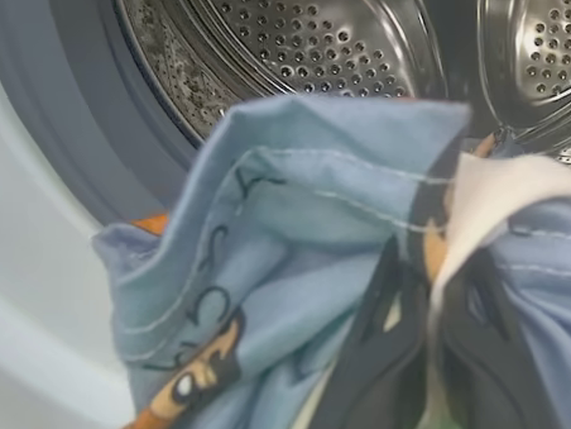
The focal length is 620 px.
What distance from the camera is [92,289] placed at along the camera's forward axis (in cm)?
30.0

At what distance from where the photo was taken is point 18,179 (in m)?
0.270

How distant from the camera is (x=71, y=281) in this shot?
0.298 meters

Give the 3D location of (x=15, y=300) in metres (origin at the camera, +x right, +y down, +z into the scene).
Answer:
(-0.112, 0.035, 0.308)

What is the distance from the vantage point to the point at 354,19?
54.7 cm

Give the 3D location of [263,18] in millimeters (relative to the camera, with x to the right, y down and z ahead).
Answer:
(-22, -177, 570)

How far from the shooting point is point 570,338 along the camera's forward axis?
8.7 cm

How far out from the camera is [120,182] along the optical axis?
0.868ft

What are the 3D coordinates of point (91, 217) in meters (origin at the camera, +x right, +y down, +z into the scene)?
(-0.075, 0.000, 0.277)

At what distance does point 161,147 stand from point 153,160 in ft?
0.051

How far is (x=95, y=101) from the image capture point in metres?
0.252

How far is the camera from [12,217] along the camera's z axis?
0.281 m

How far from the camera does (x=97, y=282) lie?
0.297 meters
